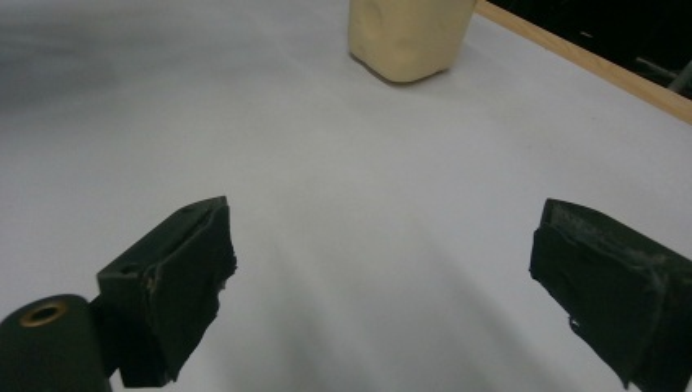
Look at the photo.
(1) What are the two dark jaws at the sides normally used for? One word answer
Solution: Gripping
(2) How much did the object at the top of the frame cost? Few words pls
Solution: Can't tell from a photo
(3) Camera-to-point at (578, 69) range in cm? Roughly is fine. Reply in plain English.
Solution: The point at (578, 69) sits 36 centimetres from the camera.
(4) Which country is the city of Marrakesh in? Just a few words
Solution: It's in Morocco
(5) i need the depth for the point seen at (408, 38)
Report lengths in cm. Roughly is fine. Reply in plain English.
Solution: Looking through the camera, the point seen at (408, 38) is about 27 centimetres away.
(6) How far is the point at (426, 249) from where the picture was taken in cm? Roughly is fine. Reply in plain English.
Solution: The point at (426, 249) has a depth from the camera of 20 centimetres.
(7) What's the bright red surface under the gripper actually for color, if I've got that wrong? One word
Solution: White
